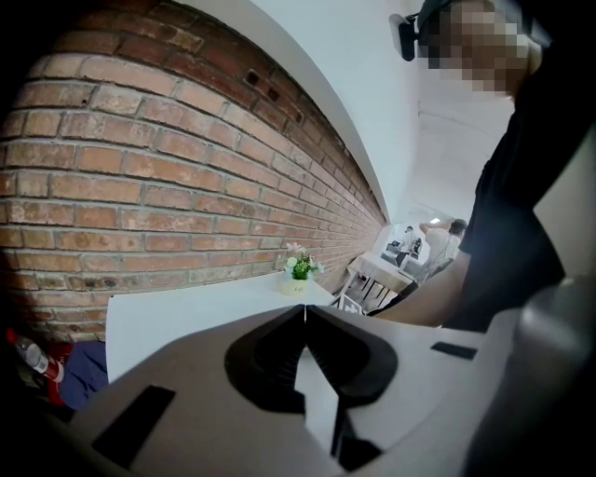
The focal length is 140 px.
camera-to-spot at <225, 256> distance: 0.443m.
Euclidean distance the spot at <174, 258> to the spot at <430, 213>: 4.638m.
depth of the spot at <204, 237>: 0.361m.
